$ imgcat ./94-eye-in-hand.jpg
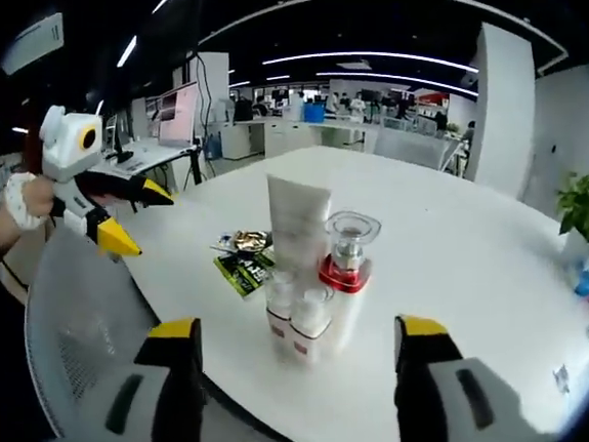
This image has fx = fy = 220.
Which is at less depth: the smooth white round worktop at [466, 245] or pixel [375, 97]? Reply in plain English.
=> Out of the smooth white round worktop at [466, 245] and pixel [375, 97], closest to the camera is the smooth white round worktop at [466, 245].
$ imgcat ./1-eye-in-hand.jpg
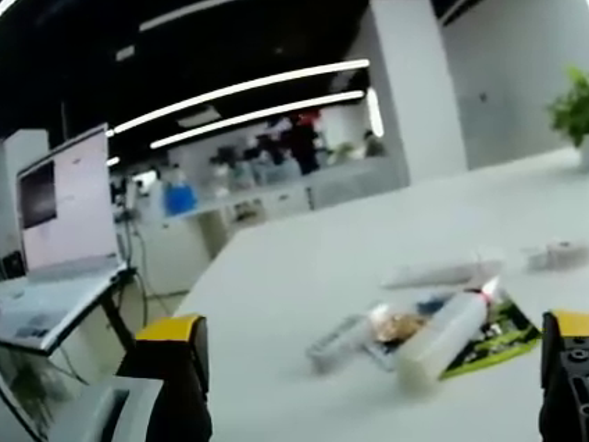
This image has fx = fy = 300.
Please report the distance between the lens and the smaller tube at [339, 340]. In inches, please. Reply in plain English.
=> From the look of it, the smaller tube at [339, 340] is 12.0 inches from the camera.
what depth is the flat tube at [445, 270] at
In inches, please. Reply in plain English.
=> The distance from the camera to the flat tube at [445, 270] is 15.8 inches.
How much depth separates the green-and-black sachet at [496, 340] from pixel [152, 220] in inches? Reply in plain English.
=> From the camera, pixel [152, 220] is more distant than the green-and-black sachet at [496, 340] by 95.6 inches.
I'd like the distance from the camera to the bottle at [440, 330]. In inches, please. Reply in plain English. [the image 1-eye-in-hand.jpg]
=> The camera is separated from the bottle at [440, 330] by 9.5 inches.
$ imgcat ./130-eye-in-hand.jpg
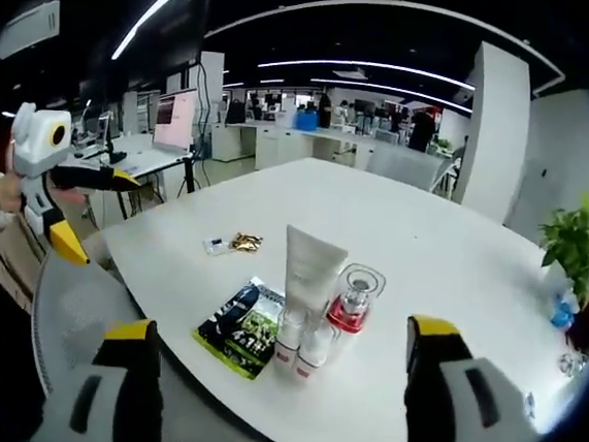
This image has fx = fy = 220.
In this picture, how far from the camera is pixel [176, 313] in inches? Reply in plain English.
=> From where the picture was taken, pixel [176, 313] is about 11.3 inches away.
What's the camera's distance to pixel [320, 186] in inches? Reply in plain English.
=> The distance between the camera and pixel [320, 186] comes out to 33.0 inches.
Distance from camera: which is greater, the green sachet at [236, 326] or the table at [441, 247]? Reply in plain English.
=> Of the green sachet at [236, 326] and the table at [441, 247], the one sitting further away is the table.
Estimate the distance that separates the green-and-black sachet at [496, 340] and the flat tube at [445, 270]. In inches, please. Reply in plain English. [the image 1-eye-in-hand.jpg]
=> The Euclidean distance from the green-and-black sachet at [496, 340] to the flat tube at [445, 270] measures 7.0 inches.
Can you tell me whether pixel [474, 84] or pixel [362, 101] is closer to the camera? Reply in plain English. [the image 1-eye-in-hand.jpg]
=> Between pixel [474, 84] and pixel [362, 101], the one more in the foreground is pixel [474, 84].
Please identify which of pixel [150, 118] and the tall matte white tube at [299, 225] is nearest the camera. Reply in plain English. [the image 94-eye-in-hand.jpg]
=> Of the tall matte white tube at [299, 225] and pixel [150, 118], the one nearer the lens is the tall matte white tube at [299, 225].
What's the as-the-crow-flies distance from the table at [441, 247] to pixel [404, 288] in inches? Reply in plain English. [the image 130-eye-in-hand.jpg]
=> distance from the table at [441, 247] to pixel [404, 288] is roughly 10.1 inches
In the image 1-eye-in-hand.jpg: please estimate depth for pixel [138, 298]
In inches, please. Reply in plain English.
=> The photo places pixel [138, 298] at a depth of 109.7 inches.
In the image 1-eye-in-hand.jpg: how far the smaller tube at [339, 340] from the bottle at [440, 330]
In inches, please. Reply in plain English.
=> Taking depth into account, the smaller tube at [339, 340] and the bottle at [440, 330] are 4.4 inches apart.
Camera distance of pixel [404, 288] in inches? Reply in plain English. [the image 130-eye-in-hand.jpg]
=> The depth of pixel [404, 288] is 14.9 inches.
